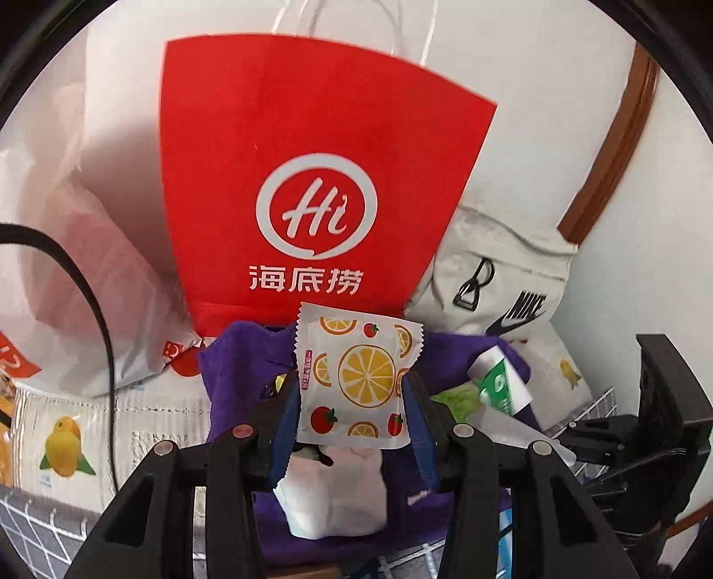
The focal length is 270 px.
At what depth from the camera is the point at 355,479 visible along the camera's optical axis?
15.7cm

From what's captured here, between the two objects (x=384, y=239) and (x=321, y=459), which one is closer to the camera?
(x=321, y=459)

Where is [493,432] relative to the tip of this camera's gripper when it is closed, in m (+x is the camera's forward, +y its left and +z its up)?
(0.002, -0.084, -0.037)

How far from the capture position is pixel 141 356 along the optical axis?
0.613 ft

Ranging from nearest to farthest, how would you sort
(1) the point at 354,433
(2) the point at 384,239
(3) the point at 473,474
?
(3) the point at 473,474 → (1) the point at 354,433 → (2) the point at 384,239

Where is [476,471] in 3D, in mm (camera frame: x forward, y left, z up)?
(56, -32, -42)

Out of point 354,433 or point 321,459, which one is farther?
point 321,459

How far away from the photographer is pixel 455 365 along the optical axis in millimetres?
313

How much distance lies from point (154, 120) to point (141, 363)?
0.235 meters

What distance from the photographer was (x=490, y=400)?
0.743 ft

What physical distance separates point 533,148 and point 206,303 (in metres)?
0.513

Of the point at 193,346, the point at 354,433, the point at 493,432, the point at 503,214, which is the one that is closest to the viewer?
the point at 354,433

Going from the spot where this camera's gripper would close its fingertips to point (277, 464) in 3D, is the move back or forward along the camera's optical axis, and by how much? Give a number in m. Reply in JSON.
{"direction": "back", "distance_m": 0.061}

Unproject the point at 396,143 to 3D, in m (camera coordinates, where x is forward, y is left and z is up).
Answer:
(0.153, -0.029, 0.108)

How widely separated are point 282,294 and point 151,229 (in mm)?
196

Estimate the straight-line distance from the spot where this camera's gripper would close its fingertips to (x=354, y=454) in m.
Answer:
0.075

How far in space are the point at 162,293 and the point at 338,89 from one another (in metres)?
0.225

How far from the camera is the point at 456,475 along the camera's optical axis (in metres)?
0.062

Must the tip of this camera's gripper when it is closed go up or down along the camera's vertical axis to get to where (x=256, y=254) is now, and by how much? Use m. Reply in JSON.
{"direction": "up", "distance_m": 0.077}

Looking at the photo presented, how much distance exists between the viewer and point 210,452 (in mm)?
62

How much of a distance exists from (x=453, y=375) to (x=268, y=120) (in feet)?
1.023

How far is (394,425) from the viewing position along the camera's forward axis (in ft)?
0.376

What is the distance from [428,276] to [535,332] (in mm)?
262

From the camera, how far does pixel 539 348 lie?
16.07 inches

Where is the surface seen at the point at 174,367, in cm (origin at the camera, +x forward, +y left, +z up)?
(22.7, 17.6, -5.7)

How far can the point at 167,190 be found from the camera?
0.468 feet

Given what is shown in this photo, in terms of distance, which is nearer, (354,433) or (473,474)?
(473,474)
